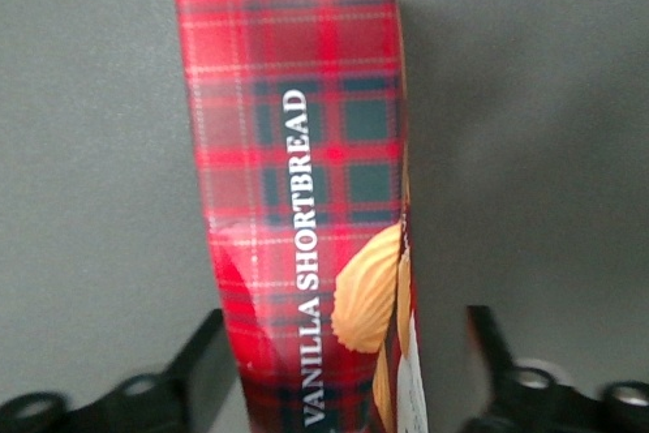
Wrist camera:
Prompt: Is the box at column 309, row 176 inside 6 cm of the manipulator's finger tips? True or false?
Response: false

